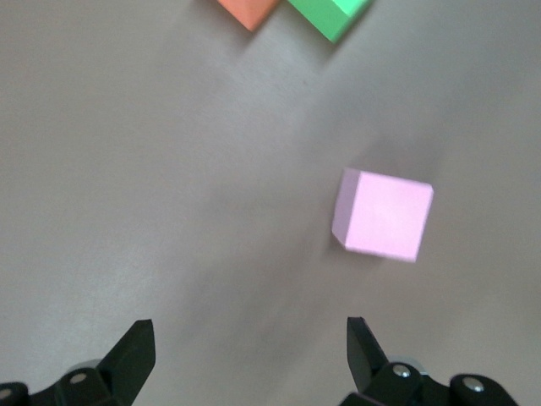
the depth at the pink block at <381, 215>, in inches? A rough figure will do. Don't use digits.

Ten inches.

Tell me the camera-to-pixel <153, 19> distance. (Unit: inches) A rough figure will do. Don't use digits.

Eleven inches.

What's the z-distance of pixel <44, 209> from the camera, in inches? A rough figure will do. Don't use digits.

Twelve inches.

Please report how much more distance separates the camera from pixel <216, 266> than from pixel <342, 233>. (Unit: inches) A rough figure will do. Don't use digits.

Two inches.

